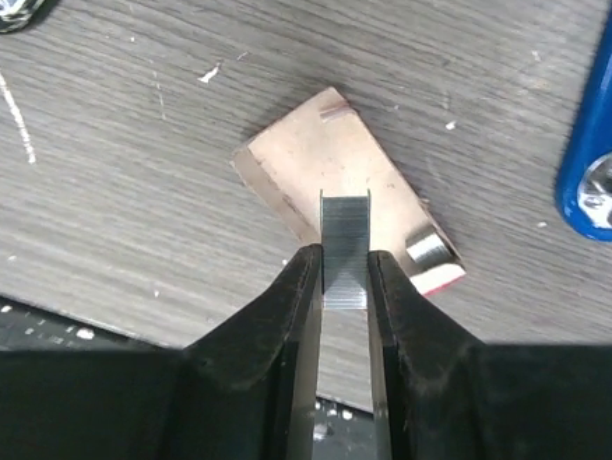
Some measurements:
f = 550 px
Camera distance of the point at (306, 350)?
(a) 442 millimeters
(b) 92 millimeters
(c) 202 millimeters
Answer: (b) 92 millimeters
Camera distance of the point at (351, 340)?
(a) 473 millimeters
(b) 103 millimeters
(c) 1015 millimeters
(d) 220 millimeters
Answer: (d) 220 millimeters
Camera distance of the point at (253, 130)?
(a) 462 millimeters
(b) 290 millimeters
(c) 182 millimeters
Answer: (c) 182 millimeters
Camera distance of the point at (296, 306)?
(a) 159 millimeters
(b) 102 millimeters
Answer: (b) 102 millimeters
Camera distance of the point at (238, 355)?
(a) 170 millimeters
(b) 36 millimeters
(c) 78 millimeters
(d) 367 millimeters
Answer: (c) 78 millimeters
